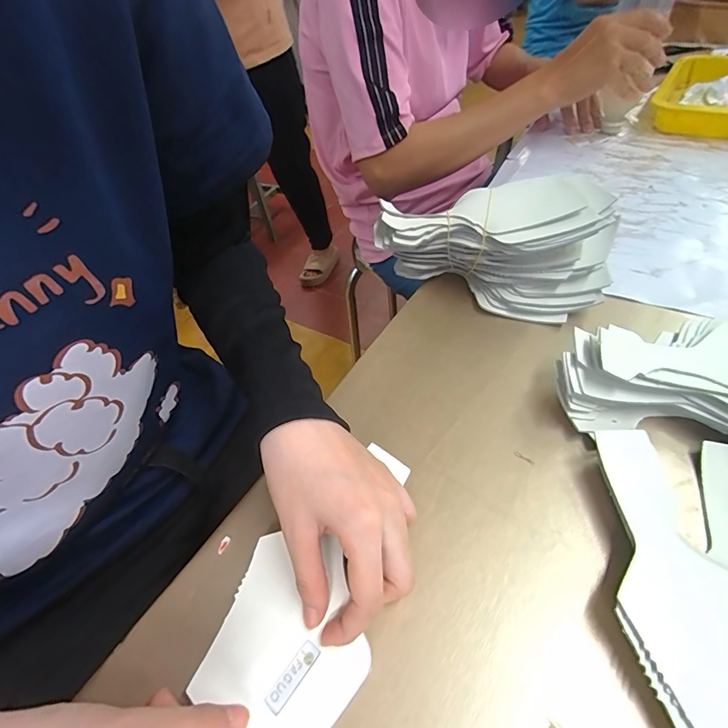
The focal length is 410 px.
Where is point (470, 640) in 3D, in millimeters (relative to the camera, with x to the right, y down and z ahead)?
(59, 152, 226)

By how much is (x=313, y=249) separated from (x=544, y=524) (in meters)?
1.41

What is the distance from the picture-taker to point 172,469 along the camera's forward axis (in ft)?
1.07

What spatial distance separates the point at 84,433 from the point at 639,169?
63.5 cm

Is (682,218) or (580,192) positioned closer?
(580,192)

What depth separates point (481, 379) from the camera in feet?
1.12

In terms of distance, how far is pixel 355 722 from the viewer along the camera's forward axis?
20.9cm

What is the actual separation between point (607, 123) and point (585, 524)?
22.42 inches

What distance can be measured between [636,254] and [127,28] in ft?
1.47

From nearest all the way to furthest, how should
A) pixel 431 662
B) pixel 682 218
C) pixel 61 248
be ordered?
pixel 61 248 → pixel 431 662 → pixel 682 218

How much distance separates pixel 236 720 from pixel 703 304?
1.486ft

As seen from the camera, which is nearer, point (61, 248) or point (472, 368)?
point (61, 248)

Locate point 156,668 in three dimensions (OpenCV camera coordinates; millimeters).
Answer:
(-118, 174, 234)

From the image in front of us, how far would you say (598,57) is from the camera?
0.53m

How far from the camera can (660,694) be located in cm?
18.8

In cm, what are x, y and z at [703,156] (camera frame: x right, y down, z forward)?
(41.1, -25.2, 49.7)

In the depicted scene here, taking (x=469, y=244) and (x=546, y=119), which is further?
(x=546, y=119)

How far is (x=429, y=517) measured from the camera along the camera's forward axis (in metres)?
0.27

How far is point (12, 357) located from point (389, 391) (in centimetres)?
24.8

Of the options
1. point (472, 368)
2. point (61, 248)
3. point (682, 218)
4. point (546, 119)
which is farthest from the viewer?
point (546, 119)

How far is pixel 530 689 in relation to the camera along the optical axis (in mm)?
208

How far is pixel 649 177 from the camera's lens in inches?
19.24

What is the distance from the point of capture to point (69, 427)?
23.2cm
